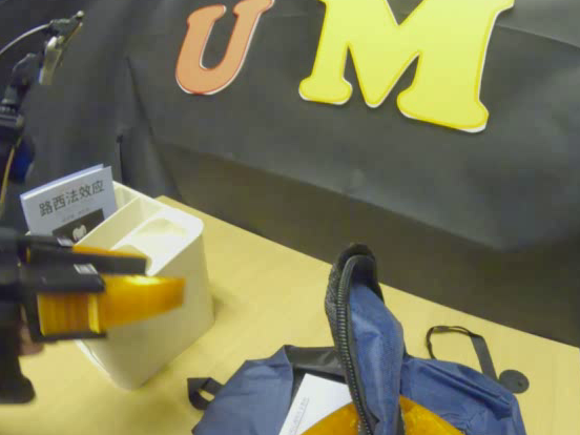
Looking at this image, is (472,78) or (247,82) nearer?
(472,78)

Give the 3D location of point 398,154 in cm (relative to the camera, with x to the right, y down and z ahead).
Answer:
(18.4, -12.7, 55.7)

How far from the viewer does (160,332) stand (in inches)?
17.19

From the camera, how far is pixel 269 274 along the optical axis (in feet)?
2.241

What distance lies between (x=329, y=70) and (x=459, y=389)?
2.126ft

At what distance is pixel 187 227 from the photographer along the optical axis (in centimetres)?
47.6

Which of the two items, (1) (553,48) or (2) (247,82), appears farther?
(2) (247,82)

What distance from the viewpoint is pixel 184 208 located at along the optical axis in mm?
1010

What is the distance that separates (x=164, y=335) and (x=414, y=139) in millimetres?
532

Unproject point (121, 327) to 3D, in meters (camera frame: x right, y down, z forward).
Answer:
(-0.226, 0.144, 0.370)

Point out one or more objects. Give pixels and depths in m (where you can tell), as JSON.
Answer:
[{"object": "white book", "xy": [310, 407], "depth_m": 0.341}, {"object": "white bookshelf", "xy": [173, 328], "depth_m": 0.461}, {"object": "schoolbag", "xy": [437, 404]}]

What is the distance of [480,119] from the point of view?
449mm

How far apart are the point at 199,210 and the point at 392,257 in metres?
0.613

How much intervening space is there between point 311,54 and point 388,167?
316 mm

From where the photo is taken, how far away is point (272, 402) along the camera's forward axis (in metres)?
0.357

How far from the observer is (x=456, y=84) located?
461mm

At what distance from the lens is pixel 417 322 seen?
21.32 inches
